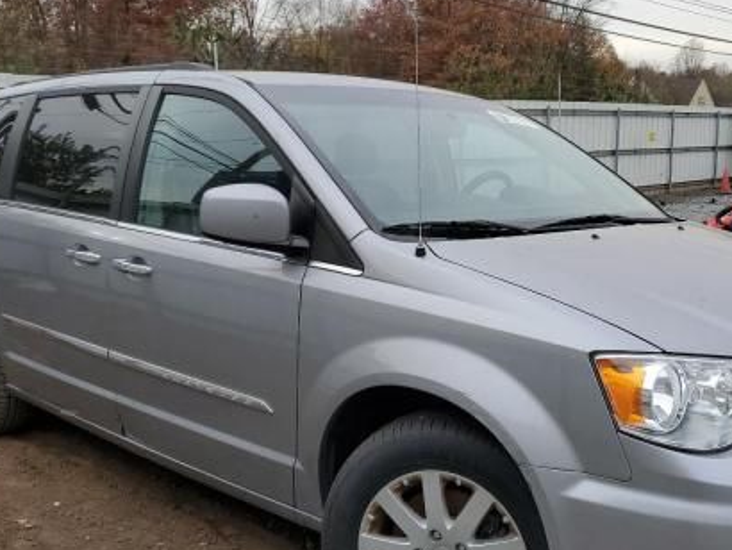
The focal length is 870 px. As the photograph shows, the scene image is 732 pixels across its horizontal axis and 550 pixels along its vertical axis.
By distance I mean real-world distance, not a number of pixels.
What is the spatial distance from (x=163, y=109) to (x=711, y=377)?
233cm

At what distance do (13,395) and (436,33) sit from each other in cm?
1841

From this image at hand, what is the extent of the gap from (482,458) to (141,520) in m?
1.90

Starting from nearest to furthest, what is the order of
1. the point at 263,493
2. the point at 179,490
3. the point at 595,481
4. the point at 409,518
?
the point at 595,481 → the point at 409,518 → the point at 263,493 → the point at 179,490

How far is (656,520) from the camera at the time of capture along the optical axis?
6.40 ft

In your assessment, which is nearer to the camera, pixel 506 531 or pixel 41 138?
pixel 506 531

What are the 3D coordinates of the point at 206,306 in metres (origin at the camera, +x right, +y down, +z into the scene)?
(-0.54, 0.11, 3.01)

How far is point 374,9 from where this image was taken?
24.4m

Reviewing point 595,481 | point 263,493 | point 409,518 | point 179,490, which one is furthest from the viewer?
point 179,490

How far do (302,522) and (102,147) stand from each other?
181cm

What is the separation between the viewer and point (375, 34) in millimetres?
22888

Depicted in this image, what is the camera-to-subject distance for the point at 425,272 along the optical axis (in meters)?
2.44

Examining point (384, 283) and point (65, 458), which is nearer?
point (384, 283)

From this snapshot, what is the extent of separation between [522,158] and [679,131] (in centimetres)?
1912

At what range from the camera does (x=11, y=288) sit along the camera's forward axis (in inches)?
163

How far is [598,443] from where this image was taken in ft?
6.65

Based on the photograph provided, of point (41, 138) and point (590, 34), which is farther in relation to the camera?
point (590, 34)

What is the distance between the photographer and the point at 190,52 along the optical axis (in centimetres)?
2213

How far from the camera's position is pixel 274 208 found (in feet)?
8.70

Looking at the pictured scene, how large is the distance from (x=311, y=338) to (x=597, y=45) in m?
27.9

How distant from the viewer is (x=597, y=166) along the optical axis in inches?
150

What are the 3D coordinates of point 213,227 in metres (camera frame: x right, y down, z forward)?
(-0.47, -0.14, 2.75)

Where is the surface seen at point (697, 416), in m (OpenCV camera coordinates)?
(0.78, 0.33, 1.99)
